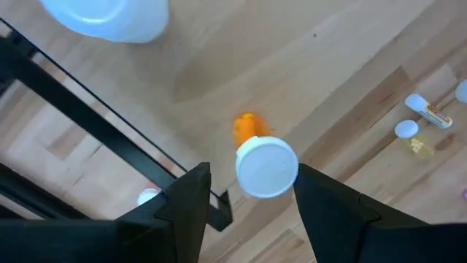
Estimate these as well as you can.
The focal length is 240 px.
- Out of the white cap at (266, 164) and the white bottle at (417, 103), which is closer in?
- The white cap.
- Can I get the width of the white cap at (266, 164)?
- 2.7cm.
